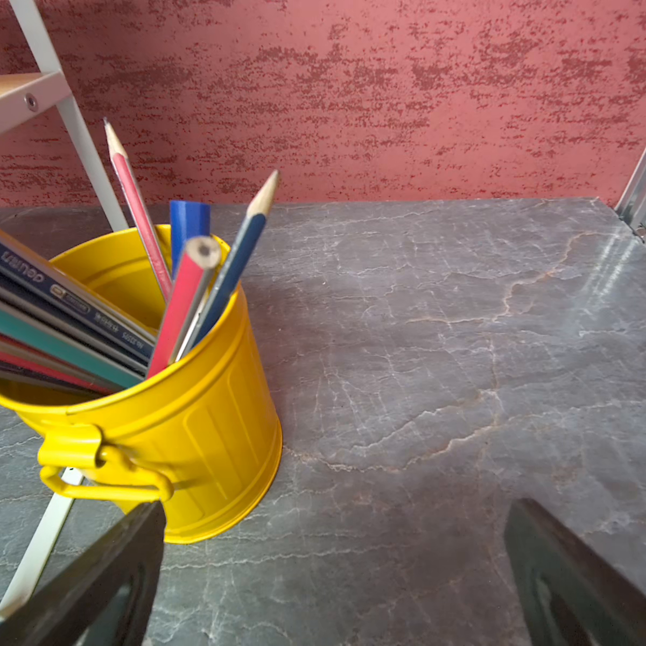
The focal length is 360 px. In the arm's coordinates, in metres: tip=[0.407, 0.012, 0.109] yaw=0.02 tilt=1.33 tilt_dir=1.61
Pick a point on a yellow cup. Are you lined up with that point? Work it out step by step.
Yellow cup: at (180, 440)
Where the gripper would land if lowered straight down: (345, 622)
Offset right in the image ≈ -0.055 m
Offset up in the image ≈ 0.032 m
Image right, in the arm's axes = (cos(yaw), sin(yaw)) = (cos(0.02), sin(0.02)) = (1.000, 0.020)
Image up, in the arm's axes = (-sin(yaw), cos(yaw)) = (-0.020, 1.000)
Move = offset right * image right + offset up * image up = -0.055 * (1.000, 0.020) + 0.032 * (-0.020, 1.000) = (-0.056, 0.031) m
Target = tip + move = (0.407, 0.012) + (-0.056, 0.031) = (0.351, 0.043) m
Distance to move = sqrt((-0.056)^2 + 0.031^2) = 0.064 m
Lined up (within 0.02 m)? 0.064 >= 0.02, so no
